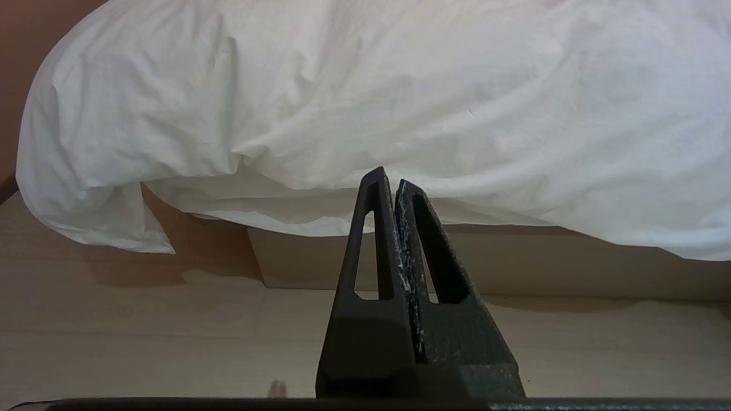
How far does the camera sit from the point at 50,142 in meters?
0.488

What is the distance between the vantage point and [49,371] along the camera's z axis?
745 millimetres

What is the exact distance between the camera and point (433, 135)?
44.0cm

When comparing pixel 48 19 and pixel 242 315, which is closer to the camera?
pixel 242 315

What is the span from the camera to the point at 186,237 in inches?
38.62

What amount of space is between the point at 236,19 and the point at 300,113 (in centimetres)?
14.1

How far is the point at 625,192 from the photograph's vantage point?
44.2 cm

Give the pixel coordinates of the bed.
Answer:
[308, 260]

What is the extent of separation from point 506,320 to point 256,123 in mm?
684

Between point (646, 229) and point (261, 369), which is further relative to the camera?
point (261, 369)

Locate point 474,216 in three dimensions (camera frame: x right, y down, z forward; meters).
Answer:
(0.159, 0.014, 0.540)

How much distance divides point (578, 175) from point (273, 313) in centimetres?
66.0

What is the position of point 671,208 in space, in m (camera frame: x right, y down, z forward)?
(0.372, 0.001, 0.443)

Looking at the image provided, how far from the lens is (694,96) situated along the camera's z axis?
41.7 centimetres

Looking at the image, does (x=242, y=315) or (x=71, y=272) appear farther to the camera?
(x=71, y=272)

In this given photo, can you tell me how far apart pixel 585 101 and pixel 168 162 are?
51.6 centimetres

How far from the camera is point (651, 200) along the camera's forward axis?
17.37 inches

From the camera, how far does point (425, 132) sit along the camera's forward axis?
1.442 ft
